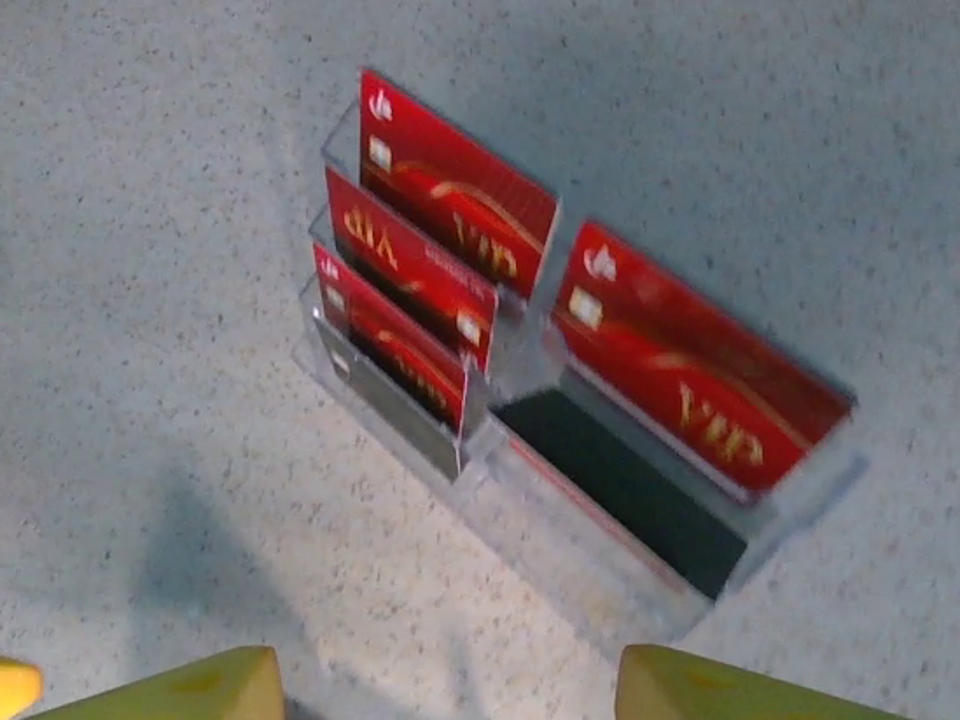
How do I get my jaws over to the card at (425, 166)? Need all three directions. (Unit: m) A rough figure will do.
left by 0.01 meters, up by 0.05 meters and forward by 0.17 meters
